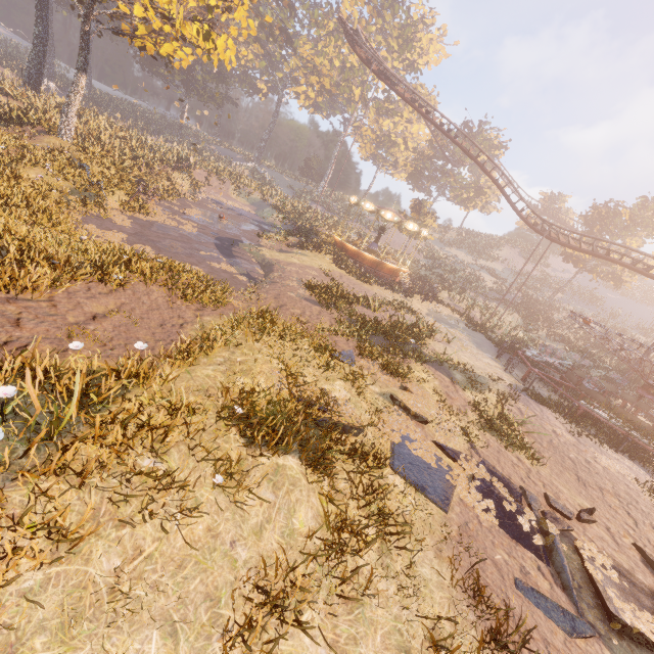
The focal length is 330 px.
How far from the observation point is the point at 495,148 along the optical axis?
53.9 metres

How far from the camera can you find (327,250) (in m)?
24.3

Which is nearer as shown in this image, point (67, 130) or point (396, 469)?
point (396, 469)

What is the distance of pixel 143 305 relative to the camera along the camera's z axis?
818cm

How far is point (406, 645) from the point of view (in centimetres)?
401

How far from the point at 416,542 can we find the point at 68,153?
72.8ft

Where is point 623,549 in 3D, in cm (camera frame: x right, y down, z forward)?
(701, 525, 772)

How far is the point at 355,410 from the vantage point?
7867 millimetres

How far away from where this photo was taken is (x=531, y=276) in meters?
56.9

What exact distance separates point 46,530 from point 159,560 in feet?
3.88

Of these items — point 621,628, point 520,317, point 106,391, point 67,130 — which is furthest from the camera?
point 520,317

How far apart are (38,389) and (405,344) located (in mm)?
12049

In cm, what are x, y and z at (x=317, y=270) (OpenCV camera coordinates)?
(-59, -347, 2000)

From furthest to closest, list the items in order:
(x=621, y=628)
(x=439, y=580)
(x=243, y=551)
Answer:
(x=621, y=628) > (x=439, y=580) > (x=243, y=551)

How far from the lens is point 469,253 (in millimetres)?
60031

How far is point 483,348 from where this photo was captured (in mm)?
20469

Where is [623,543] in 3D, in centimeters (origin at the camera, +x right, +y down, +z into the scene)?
(722, 526, 795)

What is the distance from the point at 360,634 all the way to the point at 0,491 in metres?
4.20

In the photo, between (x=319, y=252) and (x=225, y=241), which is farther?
(x=319, y=252)

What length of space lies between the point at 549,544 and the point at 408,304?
17501mm

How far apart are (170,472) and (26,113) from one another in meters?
24.5

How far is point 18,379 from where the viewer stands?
430cm

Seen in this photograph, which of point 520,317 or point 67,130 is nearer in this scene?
point 67,130
